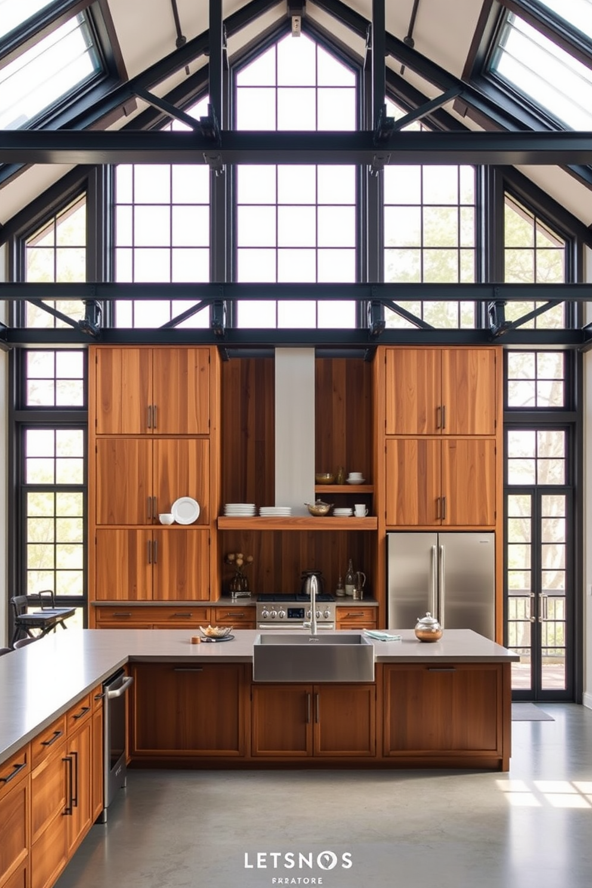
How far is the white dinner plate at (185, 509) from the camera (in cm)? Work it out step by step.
Edge pixels: (170, 511), (200, 511)
Physical span: about 26.8 cm
Span in the image = 200 - 170 = 30 px
Focal length: about 810 px
Depth = focal length * physical span / span in the image = 810 * 26.8 / 30 = 723.6 cm
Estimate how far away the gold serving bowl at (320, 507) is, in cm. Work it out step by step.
Edge pixels: (306, 507), (332, 508)
Physical span: about 23.1 cm
Span in the image = sqrt((332 - 306)^2 + (508 - 507)^2) = 26 px
Depth = focal length * physical span / span in the image = 810 * 23.1 / 26 = 719.7 cm
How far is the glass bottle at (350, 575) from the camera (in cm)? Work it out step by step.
Edge pixels: (349, 558), (349, 596)
Physical span: about 35.4 cm
Span in the image = 596 - 558 = 38 px
Depth = focal length * physical span / span in the image = 810 * 35.4 / 38 = 754.6 cm
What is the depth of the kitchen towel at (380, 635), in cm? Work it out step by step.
Edge pixels: (363, 632), (401, 639)
Physical span: about 26.4 cm
Span in the image = sqrt((401 - 363)^2 + (639 - 632)^2) = 39 px
Depth = focal length * physical span / span in the image = 810 * 26.4 / 39 = 548.3 cm
